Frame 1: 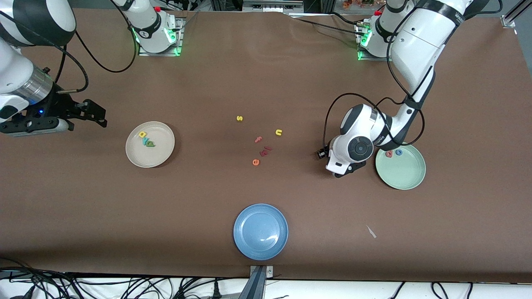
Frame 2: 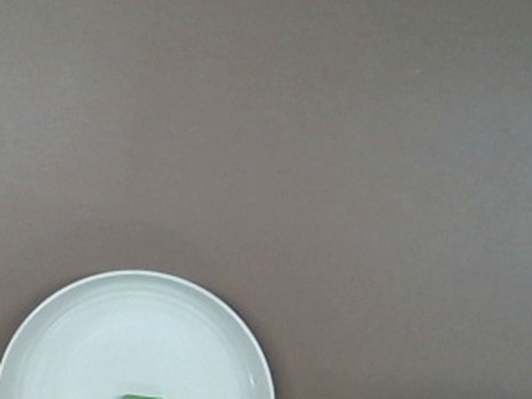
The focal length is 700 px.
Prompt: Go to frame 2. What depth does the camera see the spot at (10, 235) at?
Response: It's about 488 mm away.

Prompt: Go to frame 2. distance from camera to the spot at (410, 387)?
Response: Roughly 514 mm.

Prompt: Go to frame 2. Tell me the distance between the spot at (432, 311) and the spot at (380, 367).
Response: That's roughly 54 mm.

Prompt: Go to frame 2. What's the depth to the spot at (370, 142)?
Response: The depth is 518 mm.

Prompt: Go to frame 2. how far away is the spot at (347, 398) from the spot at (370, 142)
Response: Approximately 184 mm.

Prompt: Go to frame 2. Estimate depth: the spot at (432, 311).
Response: That's 518 mm.

